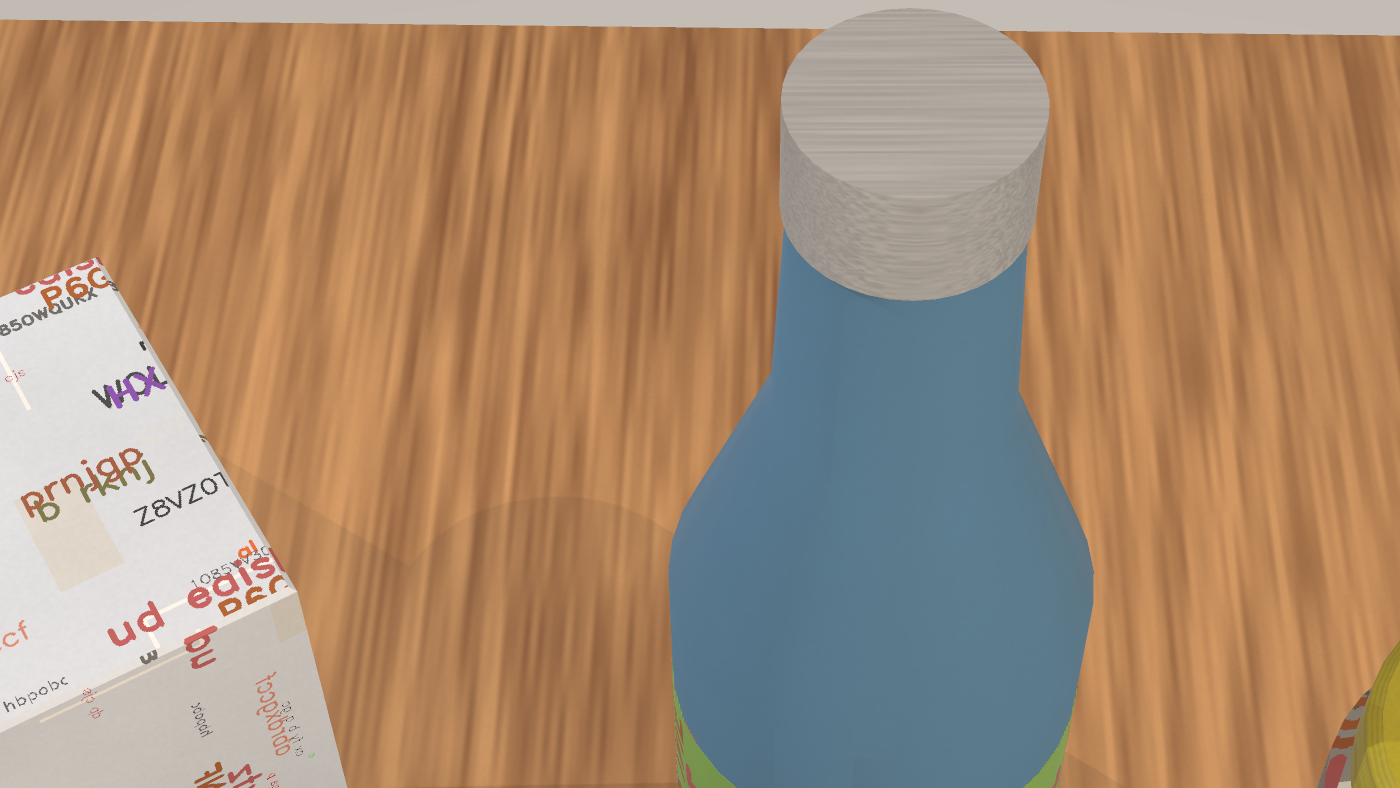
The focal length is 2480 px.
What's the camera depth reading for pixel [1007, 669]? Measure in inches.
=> 13.0 inches
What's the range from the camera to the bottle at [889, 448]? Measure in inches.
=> 11.9 inches
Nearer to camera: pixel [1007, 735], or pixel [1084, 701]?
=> pixel [1007, 735]
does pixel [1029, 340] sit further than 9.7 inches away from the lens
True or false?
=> true
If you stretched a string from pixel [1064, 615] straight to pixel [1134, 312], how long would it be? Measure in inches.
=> 9.2 inches
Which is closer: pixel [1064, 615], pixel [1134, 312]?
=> pixel [1064, 615]
